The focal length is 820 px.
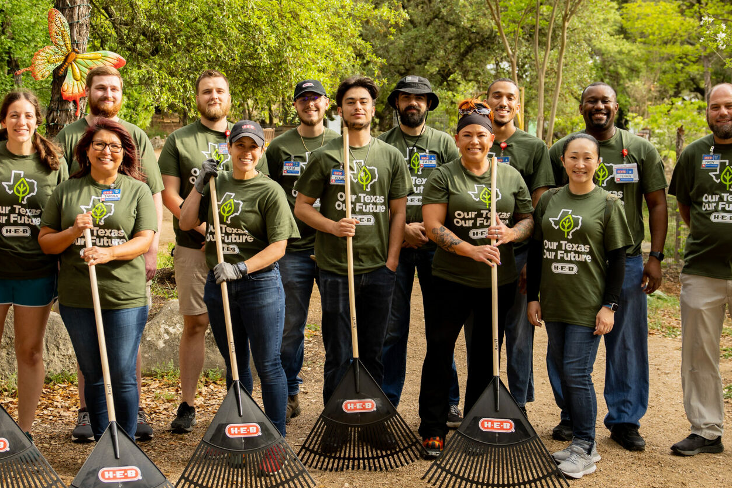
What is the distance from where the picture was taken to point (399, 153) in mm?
4465

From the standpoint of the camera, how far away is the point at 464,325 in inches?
186

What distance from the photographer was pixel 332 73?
1691cm

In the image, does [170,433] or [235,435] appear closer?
[235,435]

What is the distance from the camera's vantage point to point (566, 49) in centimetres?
2184

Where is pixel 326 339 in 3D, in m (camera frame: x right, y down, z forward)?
(-0.22, 0.52, 4.47)

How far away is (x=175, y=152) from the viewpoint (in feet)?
15.2

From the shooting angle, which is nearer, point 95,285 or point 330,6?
point 95,285

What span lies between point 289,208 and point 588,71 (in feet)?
69.4

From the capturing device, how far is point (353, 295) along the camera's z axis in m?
4.31

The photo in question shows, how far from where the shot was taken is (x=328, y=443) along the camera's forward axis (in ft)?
14.0

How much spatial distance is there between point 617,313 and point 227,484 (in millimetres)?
2300

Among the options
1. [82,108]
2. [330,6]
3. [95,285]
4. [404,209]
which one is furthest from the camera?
[330,6]

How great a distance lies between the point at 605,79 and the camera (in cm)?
2974

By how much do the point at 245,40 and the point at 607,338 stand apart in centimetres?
852

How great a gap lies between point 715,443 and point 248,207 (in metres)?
2.91

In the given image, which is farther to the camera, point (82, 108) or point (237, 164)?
point (82, 108)

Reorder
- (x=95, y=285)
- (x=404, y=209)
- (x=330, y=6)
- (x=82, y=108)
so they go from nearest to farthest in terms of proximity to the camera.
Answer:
(x=95, y=285)
(x=404, y=209)
(x=82, y=108)
(x=330, y=6)

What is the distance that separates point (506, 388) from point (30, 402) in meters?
2.43

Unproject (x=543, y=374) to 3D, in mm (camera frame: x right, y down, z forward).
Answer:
(1442, 1056, 6779)

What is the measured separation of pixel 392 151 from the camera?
4.44 m

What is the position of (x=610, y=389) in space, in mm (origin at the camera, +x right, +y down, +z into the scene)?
(1393, 828, 4782)

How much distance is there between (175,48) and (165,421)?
733cm
